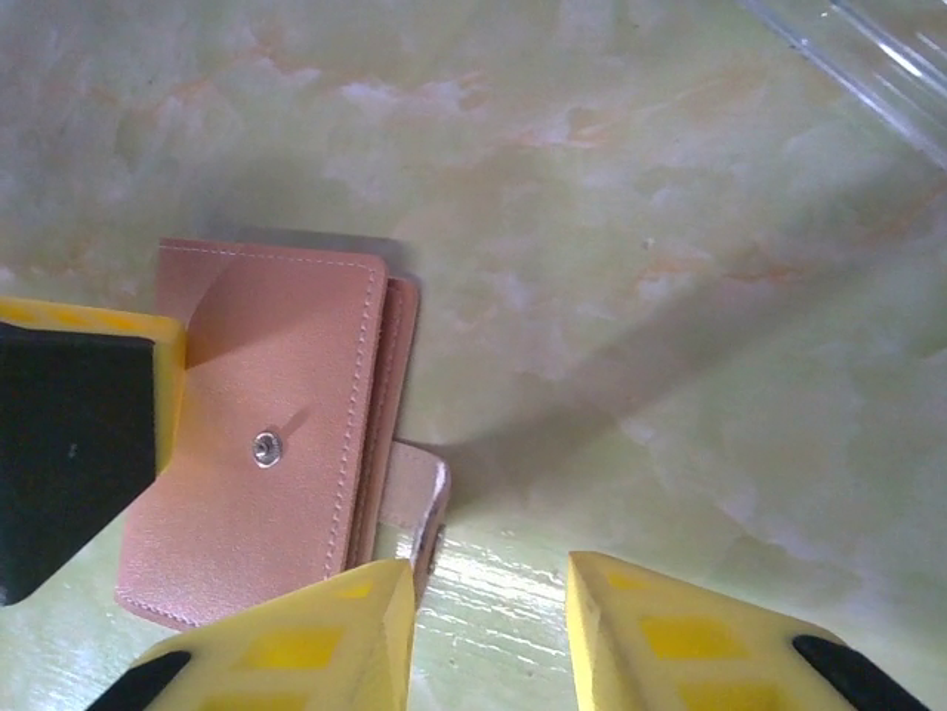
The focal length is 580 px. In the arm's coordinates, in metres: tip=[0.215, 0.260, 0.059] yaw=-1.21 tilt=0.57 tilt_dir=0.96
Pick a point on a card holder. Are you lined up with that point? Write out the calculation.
Card holder: at (275, 385)
Where the gripper would land: (556, 513)
Error right in the image ≈ -0.074 m
Error up in the image ≈ 0.032 m
Image right, in the arm's axes = (cos(yaw), sin(yaw)) = (cos(-1.21), sin(-1.21)) = (0.353, -0.936)
Image up, in the arm's axes = (-sin(yaw), cos(yaw)) = (0.936, 0.353)
Move = error right × image right + error up × image up = -0.074 × (0.353, -0.936) + 0.032 × (0.936, 0.353) = (0.004, 0.081) m
New position = tip + move = (0.215, 0.260) + (0.004, 0.081) = (0.219, 0.341) m
Length of the move = √(0.004² + 0.081²) = 0.081 m
Lined up (within 0.02 m)? 0.081 ≥ 0.02, so no
